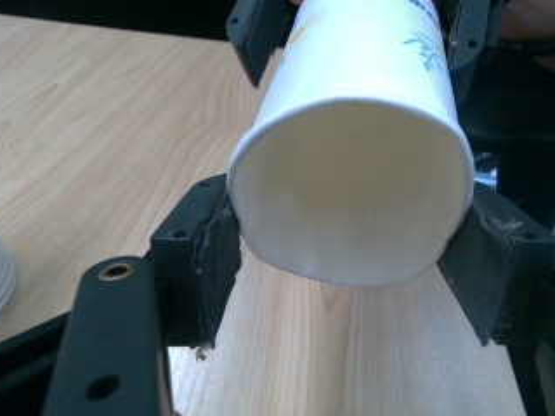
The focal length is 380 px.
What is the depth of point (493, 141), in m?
0.334
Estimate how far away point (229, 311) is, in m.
0.209
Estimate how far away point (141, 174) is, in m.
0.284
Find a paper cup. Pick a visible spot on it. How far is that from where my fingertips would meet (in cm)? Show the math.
Where the fingertips would meet: at (347, 214), depth ≈ 11.2 cm
Paper cup: at (351, 177), depth ≈ 8.5 cm
Forward = object depth − fingertip depth = 8.5 − 11.2 = -2.7 cm
Right of the fingertips ≈ -0.2 cm
Down from the fingertips ≈ -0.9 cm
Distance = √(forward² + right² + down²) = √((-2.7)² + (-0.2)² + (-0.9)²) = 2.9 cm
